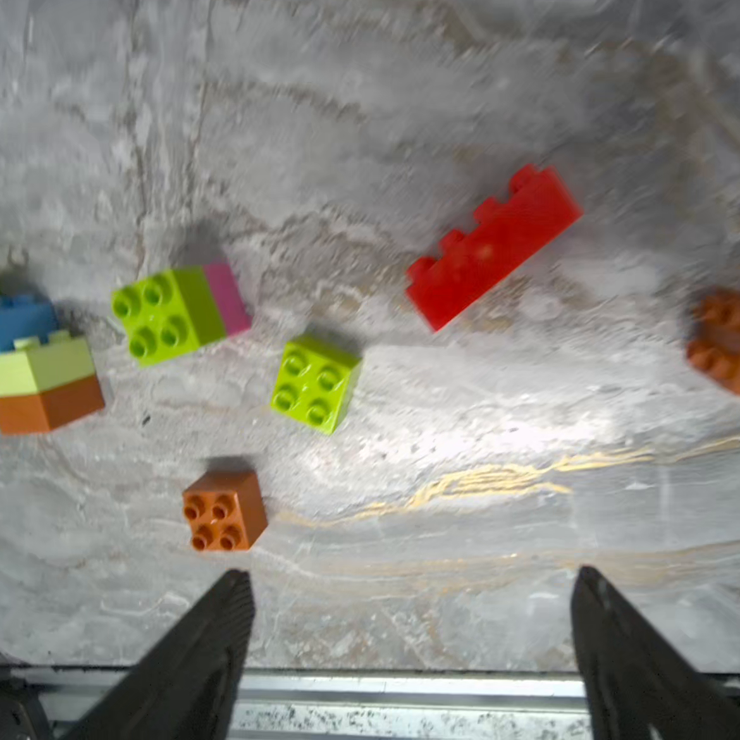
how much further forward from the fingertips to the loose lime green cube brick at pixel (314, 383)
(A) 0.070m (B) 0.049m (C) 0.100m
C
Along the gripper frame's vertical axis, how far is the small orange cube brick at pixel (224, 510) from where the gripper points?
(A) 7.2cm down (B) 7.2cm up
A
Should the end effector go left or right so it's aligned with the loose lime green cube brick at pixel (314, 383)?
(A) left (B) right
A
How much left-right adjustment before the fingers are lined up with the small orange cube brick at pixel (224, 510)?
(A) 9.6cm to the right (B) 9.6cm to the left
B
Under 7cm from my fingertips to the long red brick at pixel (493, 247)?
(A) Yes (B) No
B
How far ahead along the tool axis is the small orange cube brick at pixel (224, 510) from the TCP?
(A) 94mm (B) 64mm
A
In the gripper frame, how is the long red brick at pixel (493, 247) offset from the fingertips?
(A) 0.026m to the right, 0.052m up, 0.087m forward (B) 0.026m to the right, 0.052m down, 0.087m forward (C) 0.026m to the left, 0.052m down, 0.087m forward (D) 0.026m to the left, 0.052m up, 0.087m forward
A
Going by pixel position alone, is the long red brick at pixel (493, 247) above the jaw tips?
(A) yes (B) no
A
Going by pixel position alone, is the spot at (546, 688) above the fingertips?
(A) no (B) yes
A
